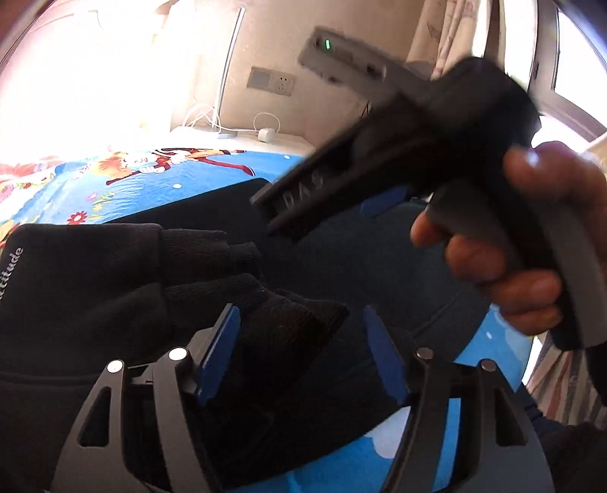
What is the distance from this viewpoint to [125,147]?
15.86 inches

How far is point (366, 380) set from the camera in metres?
0.157

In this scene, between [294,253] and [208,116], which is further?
[208,116]

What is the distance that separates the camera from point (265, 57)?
62.1 centimetres

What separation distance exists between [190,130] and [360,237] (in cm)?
72.3

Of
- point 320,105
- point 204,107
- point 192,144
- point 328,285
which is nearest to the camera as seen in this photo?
point 328,285

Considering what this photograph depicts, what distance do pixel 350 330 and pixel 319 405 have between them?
74mm

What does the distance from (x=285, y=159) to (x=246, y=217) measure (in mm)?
308

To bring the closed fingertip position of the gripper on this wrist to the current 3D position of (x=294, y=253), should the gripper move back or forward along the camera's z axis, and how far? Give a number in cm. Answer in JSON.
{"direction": "forward", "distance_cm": 11.2}

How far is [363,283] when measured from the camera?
9.34 inches

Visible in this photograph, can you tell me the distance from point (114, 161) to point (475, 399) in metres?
0.591

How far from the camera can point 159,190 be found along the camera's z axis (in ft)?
0.998

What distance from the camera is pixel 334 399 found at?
140mm

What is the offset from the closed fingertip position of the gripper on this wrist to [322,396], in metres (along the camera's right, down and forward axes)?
(0.014, 0.067, 0.010)

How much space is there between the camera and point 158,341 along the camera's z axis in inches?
4.82

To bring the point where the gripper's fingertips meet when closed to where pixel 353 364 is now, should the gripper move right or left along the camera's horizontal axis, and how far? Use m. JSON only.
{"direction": "right", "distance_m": 0.040}

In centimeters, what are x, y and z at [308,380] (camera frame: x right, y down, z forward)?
(0.4, 9.2, 14.8)

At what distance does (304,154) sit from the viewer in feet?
2.259

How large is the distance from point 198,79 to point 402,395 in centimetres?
92.4

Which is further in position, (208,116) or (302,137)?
(302,137)

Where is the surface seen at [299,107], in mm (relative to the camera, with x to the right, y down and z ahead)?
(-12, -559, 799)

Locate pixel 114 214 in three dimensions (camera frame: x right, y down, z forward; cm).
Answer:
(-25.4, -4.9, 24.0)

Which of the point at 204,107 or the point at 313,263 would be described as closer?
the point at 313,263

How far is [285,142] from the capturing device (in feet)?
2.448

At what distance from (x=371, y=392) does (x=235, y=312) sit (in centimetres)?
12.2

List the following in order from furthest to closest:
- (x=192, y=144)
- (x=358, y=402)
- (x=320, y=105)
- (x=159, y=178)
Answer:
(x=320, y=105)
(x=192, y=144)
(x=159, y=178)
(x=358, y=402)

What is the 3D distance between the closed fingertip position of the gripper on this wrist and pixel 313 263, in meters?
0.112
